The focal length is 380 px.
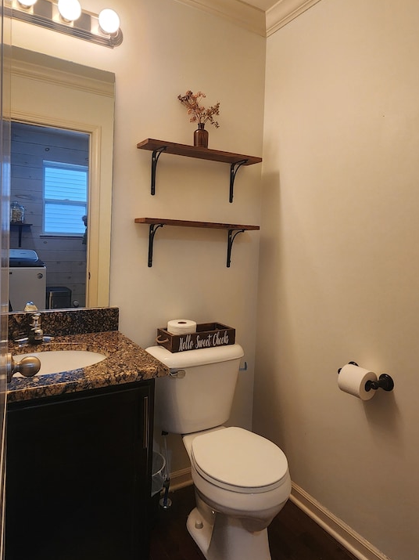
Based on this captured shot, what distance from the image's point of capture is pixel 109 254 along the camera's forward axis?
178 centimetres

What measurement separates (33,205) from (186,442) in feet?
4.04

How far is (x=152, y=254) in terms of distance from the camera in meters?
1.88

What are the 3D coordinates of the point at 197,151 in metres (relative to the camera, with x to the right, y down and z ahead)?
(-0.06, -0.62, 1.82)

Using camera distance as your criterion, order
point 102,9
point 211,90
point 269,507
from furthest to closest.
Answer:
1. point 211,90
2. point 102,9
3. point 269,507

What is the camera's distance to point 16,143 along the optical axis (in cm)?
154

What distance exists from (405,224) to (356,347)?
1.84ft

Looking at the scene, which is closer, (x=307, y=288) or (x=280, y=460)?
(x=280, y=460)

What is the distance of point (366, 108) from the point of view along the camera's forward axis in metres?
1.56

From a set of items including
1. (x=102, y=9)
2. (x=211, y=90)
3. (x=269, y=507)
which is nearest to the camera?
(x=269, y=507)

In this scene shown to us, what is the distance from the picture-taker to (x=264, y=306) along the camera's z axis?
7.24ft

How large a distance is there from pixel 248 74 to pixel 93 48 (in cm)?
86

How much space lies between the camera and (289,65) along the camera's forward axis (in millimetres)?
1954

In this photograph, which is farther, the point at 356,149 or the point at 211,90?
the point at 211,90

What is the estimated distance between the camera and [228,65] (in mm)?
2000

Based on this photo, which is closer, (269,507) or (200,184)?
(269,507)

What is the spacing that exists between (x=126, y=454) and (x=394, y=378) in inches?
41.0

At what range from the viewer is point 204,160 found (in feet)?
6.52

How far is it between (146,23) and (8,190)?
5.22 feet

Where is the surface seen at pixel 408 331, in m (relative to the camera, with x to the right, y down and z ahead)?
(0.76, 0.19, 1.43)

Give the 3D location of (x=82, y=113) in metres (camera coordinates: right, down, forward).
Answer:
(-0.55, -0.72, 1.65)

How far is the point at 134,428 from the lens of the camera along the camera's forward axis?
1375 millimetres

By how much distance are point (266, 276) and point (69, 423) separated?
130 cm
